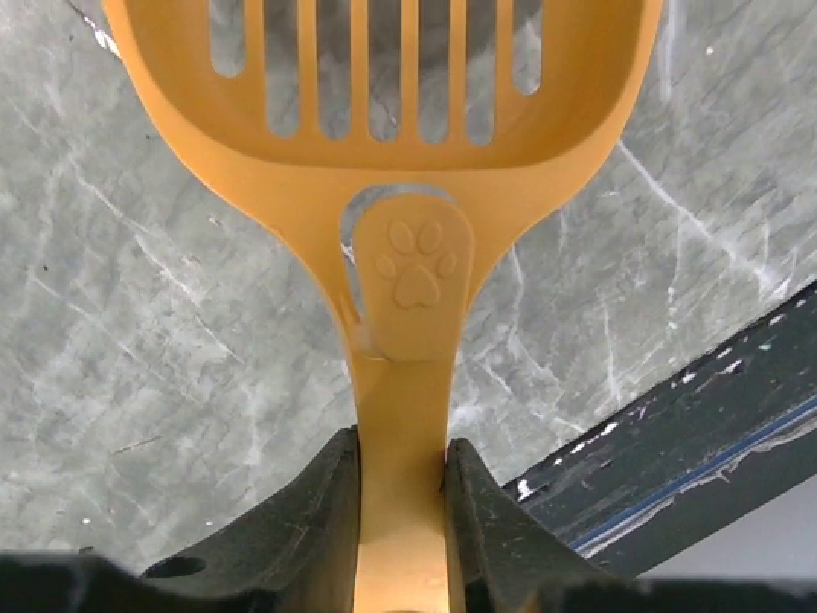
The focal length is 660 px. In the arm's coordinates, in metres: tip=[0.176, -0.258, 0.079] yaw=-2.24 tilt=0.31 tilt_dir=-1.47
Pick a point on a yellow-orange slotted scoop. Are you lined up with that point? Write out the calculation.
Yellow-orange slotted scoop: pixel (430, 240)
Where the gripper would land: (408, 447)
Gap right in the image ≈ 0.005 m
Gap up in the image ≈ 0.053 m
Image right, in the arm's axes = (cos(yaw), sin(yaw)) = (cos(-2.24), sin(-2.24)) = (-0.620, -0.784)
Image up, in the arm's axes = (-sin(yaw), cos(yaw)) = (0.784, -0.620)
Move = gap right × image right + gap up × image up = 0.005 × (-0.620, -0.784) + 0.053 × (0.784, -0.620) = (0.038, -0.037) m
Goal = tip + move = (0.176, -0.258) + (0.038, -0.037) = (0.214, -0.295) m
Distance to move = √(0.038² + (-0.037)²) = 0.053 m
Lined up (within 0.02 m)? 0.053 ≥ 0.02, so no
